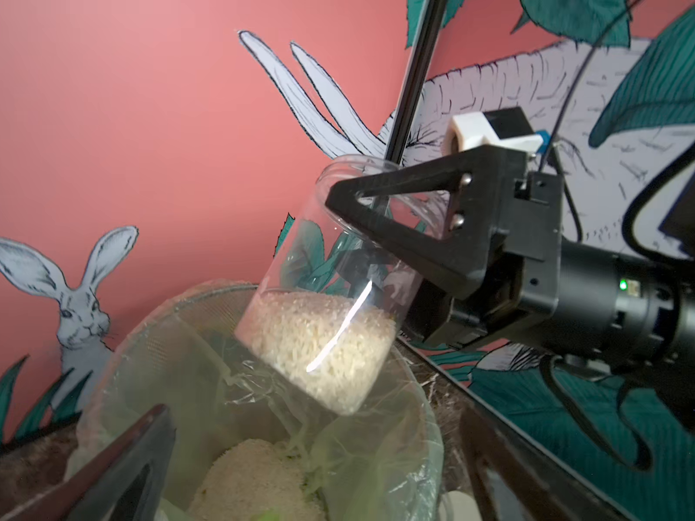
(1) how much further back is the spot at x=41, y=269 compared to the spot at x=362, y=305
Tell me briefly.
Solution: 184 mm.
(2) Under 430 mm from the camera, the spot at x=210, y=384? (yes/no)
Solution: yes
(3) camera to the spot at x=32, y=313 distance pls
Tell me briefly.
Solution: Estimated at 343 mm.
